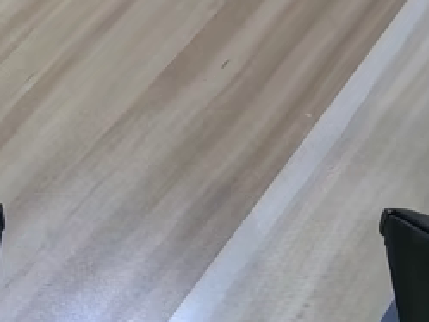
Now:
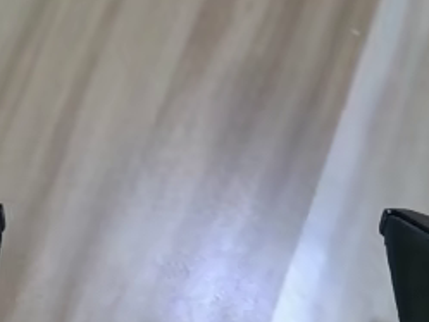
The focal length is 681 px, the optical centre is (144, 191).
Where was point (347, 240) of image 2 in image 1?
[248, 286]
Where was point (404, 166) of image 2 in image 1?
[317, 238]
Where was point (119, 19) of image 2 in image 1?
[107, 34]
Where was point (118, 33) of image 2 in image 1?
[102, 45]
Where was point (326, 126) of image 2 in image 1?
[260, 183]
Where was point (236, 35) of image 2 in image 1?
[206, 82]
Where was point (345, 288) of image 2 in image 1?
out of view
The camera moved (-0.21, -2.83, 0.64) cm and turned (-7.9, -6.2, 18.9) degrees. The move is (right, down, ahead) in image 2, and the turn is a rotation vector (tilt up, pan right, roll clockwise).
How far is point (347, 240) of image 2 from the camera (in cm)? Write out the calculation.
Match in image 1: (248, 286)
Lens distortion: small
With the camera's turn undone = (248, 286) rotated by (7.9, 6.2, -18.9) degrees = (333, 143)
Disparity in y = 143 - 240 = -97 px
Pixels from centre = 143 - 191 = -48 px
Depth = (focal length * move down - pixels from centre * move ahead) / disparity = (681 * (-2.83) - (-48) * 0.64) / (-97) = (-1927.23 - (-30.72)) / (-97) = -1896.51 / (-97) = 19.6 cm
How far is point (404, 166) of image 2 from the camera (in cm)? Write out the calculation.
Match in image 1: (317, 238)
Lens distortion: small
With the camera's turn undone = (317, 238) rotated by (7.9, 6.2, -18.9) degrees = (389, 72)
Disparity in y = 72 - 166 = -94 px
Pixels from centre = 72 - 191 = -119 px
Depth = (focal length * move down - pixels from centre * move ahead) / disparity = (681 * (-2.83) - (-119) * 0.64) / (-94) = (-1927.23 - (-76.16)) / (-94) = -1851.07 / (-94) = 19.7 cm
